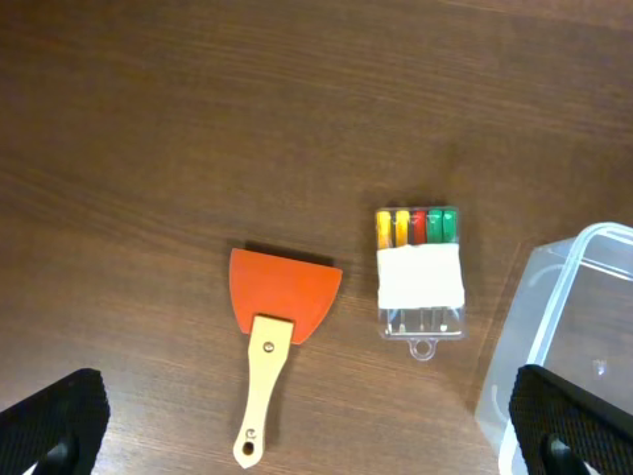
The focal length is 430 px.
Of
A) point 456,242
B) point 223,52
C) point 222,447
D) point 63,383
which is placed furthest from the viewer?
point 223,52

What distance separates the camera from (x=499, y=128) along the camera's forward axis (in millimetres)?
383

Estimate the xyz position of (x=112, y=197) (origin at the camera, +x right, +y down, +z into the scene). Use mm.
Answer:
(-192, -38, 401)

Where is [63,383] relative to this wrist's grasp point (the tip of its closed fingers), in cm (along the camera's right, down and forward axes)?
(-4.7, -0.6, -1.3)

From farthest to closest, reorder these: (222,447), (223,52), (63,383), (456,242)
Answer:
(223,52)
(222,447)
(456,242)
(63,383)

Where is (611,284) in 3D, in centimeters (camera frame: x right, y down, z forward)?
(25.2, 4.0, 36.5)

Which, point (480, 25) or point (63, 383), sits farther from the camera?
point (480, 25)

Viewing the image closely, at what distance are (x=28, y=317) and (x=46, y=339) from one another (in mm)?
28

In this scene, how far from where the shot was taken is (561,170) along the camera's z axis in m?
0.376

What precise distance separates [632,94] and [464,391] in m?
0.300

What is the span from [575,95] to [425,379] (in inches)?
11.20

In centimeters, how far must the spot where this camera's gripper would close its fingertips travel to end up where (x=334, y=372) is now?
29.3

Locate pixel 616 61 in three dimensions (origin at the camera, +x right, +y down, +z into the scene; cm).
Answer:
(26.8, -15.7, 38.1)

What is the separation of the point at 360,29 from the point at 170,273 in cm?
28.7

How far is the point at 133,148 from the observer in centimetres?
40.3

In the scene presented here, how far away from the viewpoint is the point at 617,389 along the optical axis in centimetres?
35.9

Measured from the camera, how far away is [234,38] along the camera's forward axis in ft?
1.333

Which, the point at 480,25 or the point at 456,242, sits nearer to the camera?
the point at 456,242

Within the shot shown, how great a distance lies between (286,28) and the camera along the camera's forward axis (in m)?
0.404

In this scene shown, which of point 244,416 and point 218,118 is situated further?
point 218,118

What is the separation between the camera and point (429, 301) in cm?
34.0

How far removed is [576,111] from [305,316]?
301 mm

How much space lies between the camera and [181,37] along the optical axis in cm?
41.0

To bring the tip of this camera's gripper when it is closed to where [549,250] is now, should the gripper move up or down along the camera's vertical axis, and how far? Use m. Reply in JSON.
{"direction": "up", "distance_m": 0.024}

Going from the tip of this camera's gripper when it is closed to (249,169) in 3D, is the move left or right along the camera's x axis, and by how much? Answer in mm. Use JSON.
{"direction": "left", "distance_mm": 60}

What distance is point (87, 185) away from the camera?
0.403 m

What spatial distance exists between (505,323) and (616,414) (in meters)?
0.320
